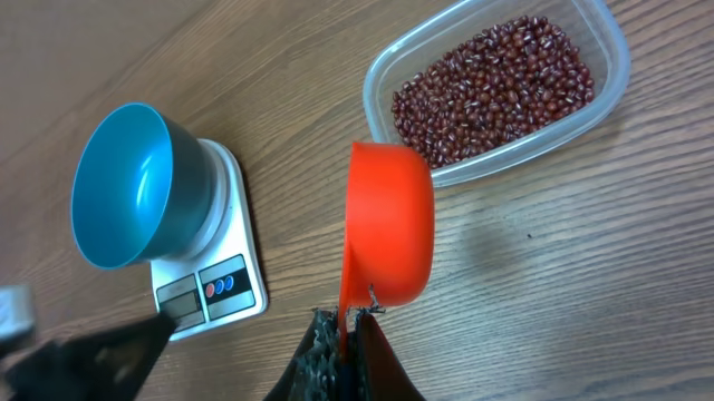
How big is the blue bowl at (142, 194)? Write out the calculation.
Actual span ≈ 16.8 cm
Edges: (93, 263), (180, 127)
Span in the image = √((180 − 93)² + (263 − 127)²) = 161 px
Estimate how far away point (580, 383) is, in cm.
24.1
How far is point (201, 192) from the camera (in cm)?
36.0
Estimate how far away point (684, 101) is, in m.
0.24
